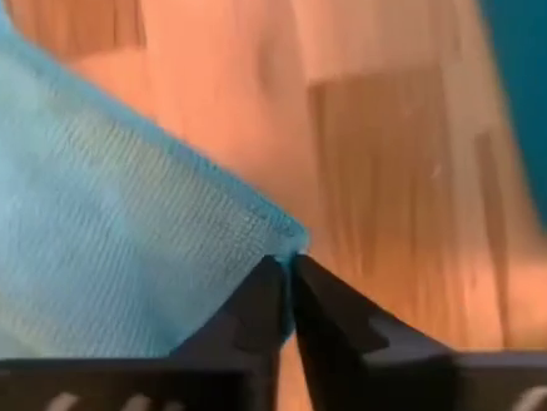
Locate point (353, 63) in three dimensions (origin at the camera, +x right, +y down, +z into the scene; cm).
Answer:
(2.3, -4.0, 11.6)

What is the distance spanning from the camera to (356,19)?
0.12 m

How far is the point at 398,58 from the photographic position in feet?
0.38

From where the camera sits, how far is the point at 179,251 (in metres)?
0.12

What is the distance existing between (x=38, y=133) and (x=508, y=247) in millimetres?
140

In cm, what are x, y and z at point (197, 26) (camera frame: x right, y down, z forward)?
(-2.2, -5.2, 11.7)

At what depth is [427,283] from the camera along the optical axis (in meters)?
0.12

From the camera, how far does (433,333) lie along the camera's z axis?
0.12m

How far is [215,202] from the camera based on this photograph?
11.7 cm

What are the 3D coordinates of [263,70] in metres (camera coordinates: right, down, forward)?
(-0.003, -0.039, 0.116)

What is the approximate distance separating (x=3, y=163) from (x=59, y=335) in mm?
54

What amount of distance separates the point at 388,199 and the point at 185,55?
2.83 inches

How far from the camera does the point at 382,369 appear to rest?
0.05m

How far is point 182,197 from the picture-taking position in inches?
4.63

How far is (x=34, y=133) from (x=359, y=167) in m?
0.10

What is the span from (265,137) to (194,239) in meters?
0.04

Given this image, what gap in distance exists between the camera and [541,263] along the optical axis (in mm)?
115

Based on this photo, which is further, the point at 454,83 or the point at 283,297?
the point at 454,83

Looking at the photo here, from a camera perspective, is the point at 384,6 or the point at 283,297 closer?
the point at 283,297

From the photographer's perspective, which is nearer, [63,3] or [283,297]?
[283,297]
